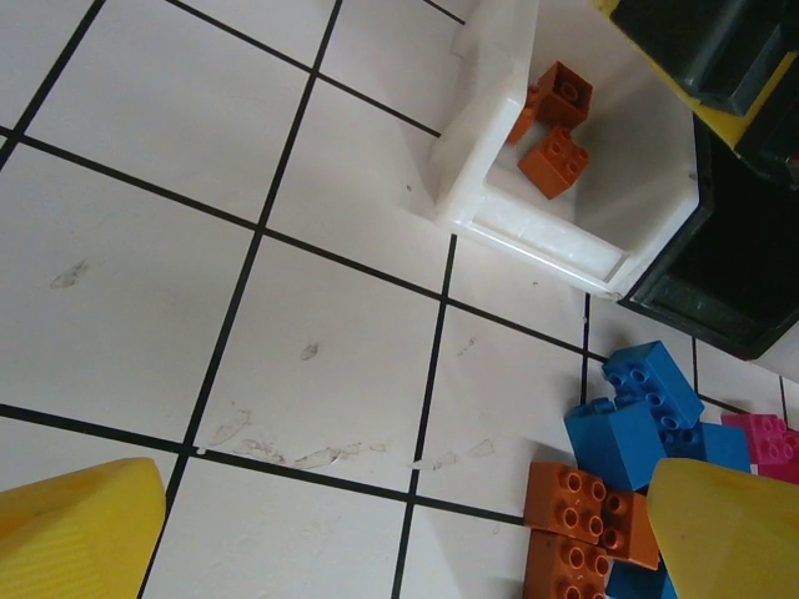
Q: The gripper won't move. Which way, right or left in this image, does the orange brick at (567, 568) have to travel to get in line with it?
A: Left.
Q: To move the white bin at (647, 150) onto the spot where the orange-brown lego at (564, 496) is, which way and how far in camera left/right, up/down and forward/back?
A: Left: 6.4 centimeters, down: 18.1 centimeters and back: 4.6 centimeters.
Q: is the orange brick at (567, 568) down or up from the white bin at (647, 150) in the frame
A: Down.
